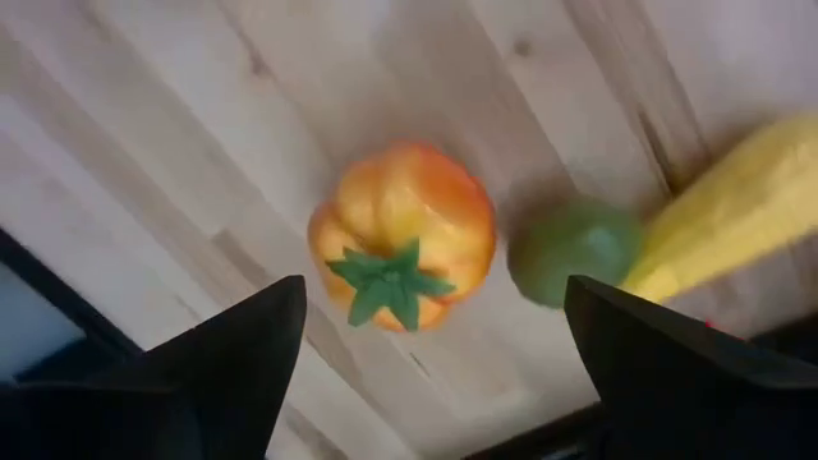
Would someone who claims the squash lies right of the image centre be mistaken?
no
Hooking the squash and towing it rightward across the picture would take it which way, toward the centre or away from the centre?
away from the centre
